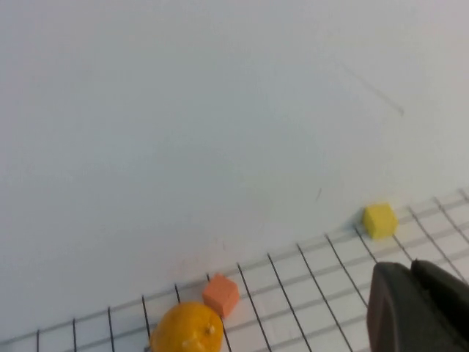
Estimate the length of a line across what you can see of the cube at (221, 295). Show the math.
Actual span ≈ 5.1 cm
Edge pixels: (207, 284), (235, 306)
Span in pixels = √((235 - 207)² + (306 - 284)²) = 36 px
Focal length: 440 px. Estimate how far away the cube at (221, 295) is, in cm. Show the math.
Depth = focal length × actual span / span in pixels = 440 × 5.1 / 36 = 62.3 cm
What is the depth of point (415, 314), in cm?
8.5
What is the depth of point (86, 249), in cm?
54.9
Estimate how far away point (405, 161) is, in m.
0.66
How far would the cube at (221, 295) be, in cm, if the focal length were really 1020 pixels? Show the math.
Depth = focal length × actual span / span in pixels = 1020 × 5.1 / 36 = 144.5 cm
